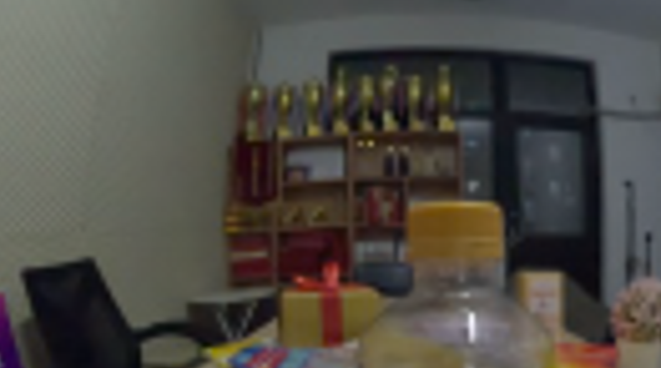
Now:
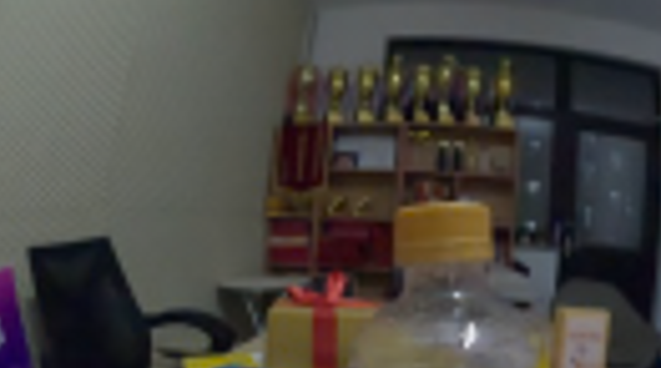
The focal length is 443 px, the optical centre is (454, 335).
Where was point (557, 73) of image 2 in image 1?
[492, 74]
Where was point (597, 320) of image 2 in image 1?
[553, 279]
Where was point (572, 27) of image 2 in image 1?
[506, 30]
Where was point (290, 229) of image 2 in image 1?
[249, 243]
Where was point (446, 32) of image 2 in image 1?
[386, 43]
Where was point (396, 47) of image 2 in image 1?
[338, 61]
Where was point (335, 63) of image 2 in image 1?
[281, 80]
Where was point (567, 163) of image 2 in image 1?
[508, 160]
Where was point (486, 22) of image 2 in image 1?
[424, 31]
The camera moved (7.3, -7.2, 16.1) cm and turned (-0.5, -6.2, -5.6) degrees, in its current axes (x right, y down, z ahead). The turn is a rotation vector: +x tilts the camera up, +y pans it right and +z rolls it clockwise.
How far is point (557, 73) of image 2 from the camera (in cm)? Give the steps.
Match in image 1: (492, 74)
Lens distortion: too large to triangulate
Depth by eye: about 308.6 cm
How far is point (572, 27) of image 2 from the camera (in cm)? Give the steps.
Match in image 1: (506, 30)
Lens distortion: too large to triangulate
Depth by eye: about 294.0 cm
